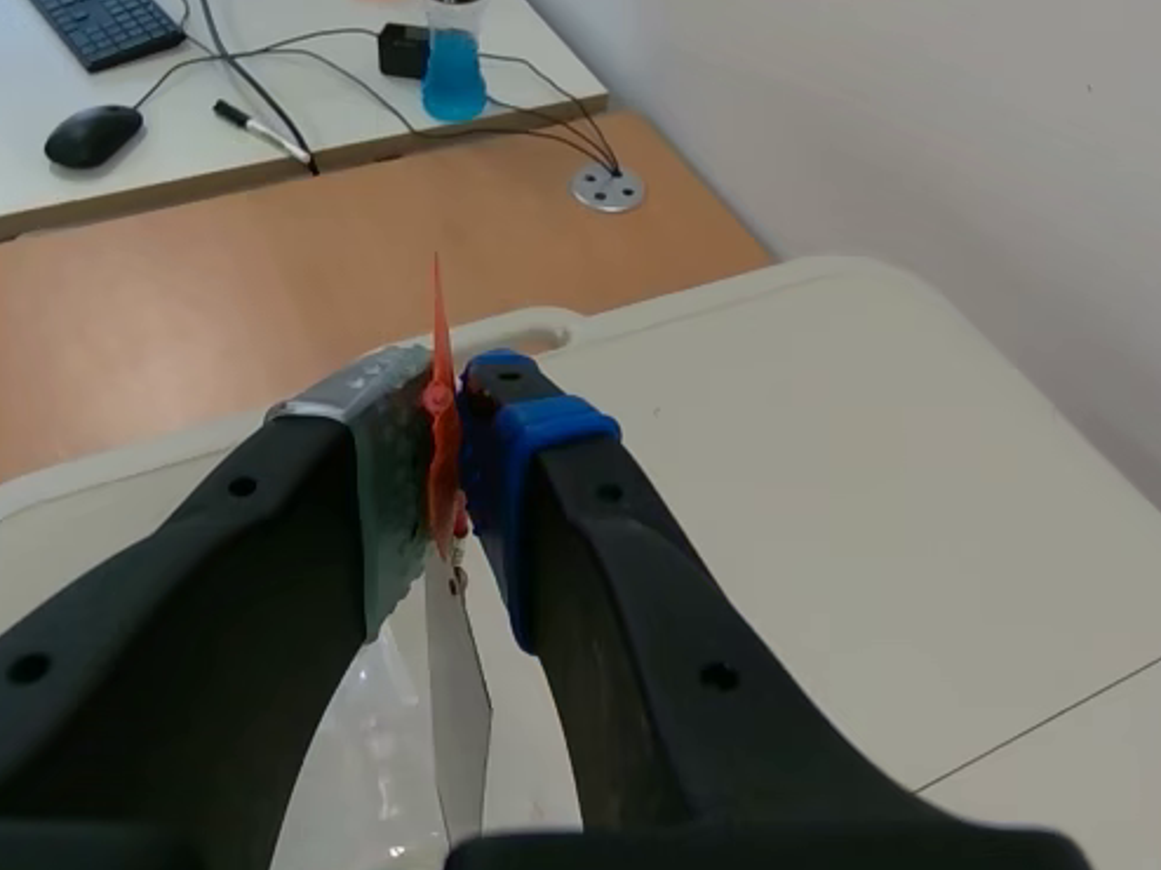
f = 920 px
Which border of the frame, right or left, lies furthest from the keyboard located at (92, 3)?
Right.
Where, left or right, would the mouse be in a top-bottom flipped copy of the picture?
Left.
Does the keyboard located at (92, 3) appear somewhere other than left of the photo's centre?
No.
